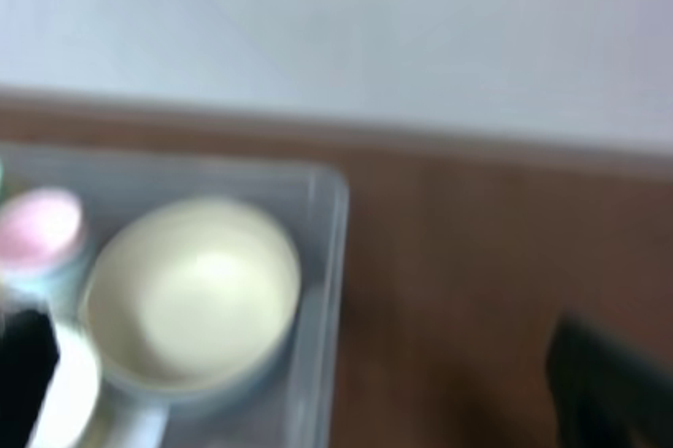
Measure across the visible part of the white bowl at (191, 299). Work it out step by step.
Actual span ≈ 17.4 cm
Edge pixels: (94, 340), (296, 256)
Span in pixels = sqrt((296 - 94)^2 + (340 - 256)^2) = 219 px
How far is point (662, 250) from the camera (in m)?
0.542
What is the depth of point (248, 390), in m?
0.416
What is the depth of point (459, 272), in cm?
53.3
